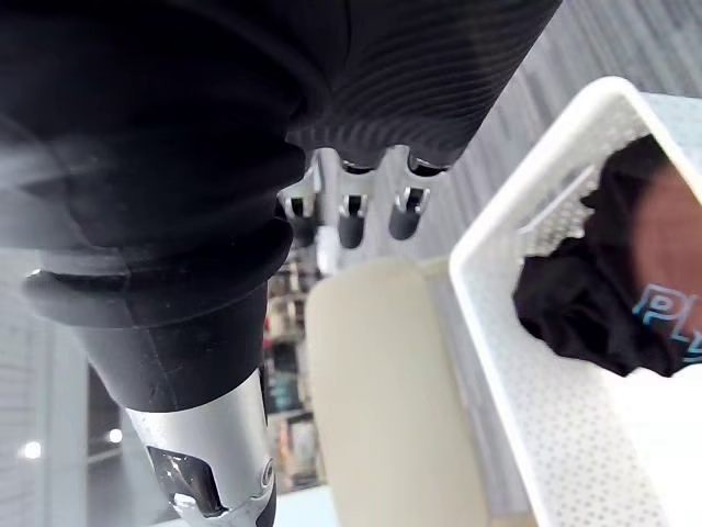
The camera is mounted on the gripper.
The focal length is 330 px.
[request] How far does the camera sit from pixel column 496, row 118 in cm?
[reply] about 106.7 cm
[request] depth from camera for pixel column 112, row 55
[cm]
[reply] about 3.6 cm
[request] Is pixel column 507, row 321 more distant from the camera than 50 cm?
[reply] no
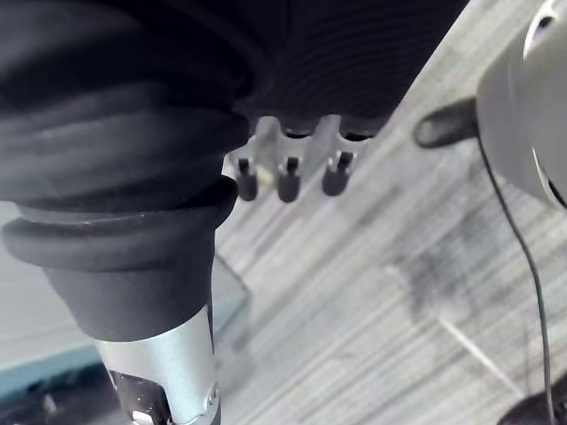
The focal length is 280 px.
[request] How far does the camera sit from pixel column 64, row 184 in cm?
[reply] about 4.7 cm
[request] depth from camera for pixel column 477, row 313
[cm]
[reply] about 52.8 cm
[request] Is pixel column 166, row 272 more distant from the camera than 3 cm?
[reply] yes
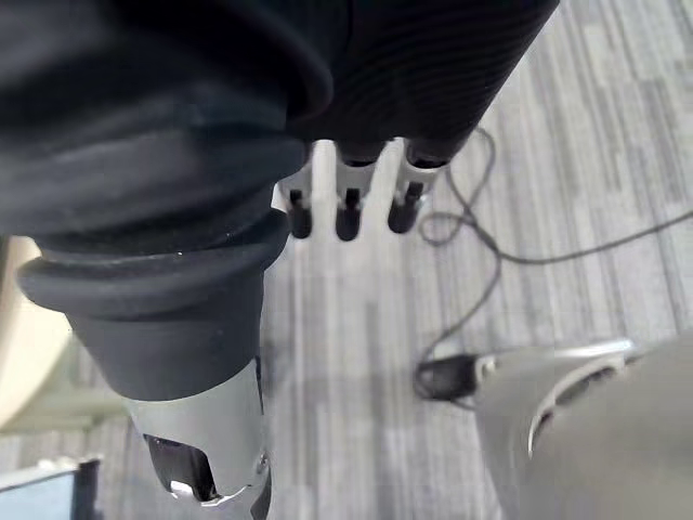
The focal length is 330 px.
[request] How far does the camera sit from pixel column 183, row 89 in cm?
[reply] about 4.0 cm
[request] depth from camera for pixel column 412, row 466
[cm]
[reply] about 55.1 cm
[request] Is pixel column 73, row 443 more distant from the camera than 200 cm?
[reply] no
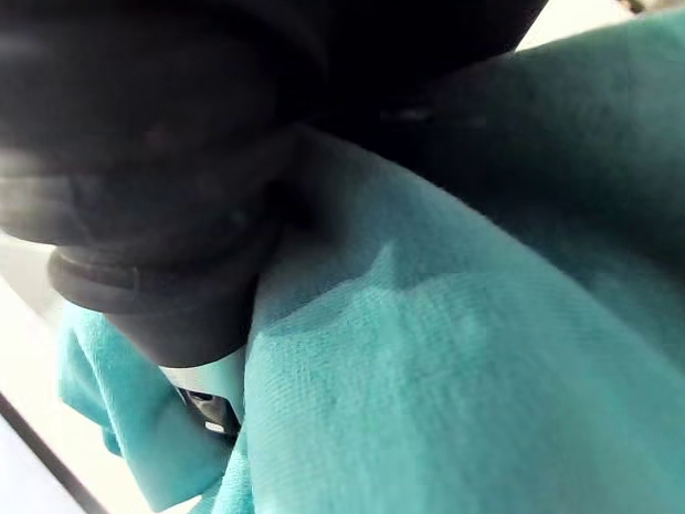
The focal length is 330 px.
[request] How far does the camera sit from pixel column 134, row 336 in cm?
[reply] about 6.0 cm
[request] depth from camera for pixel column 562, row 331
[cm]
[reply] about 5.0 cm
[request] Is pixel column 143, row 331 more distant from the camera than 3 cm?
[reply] yes
